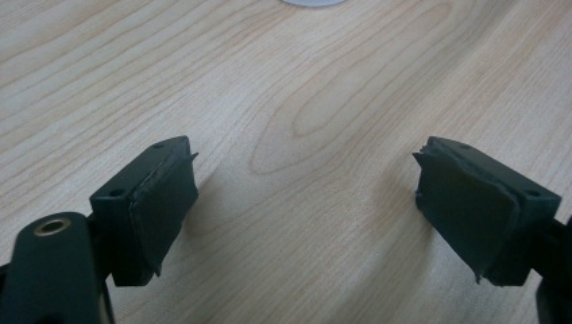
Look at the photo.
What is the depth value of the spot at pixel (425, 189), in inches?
Close to 3.5 in.

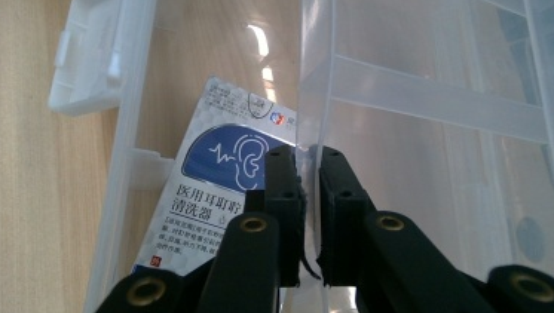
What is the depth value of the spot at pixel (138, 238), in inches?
Close to 8.2 in.

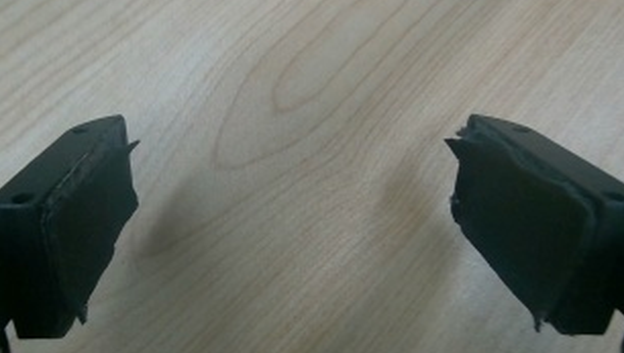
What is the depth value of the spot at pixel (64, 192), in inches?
Close to 2.6 in.

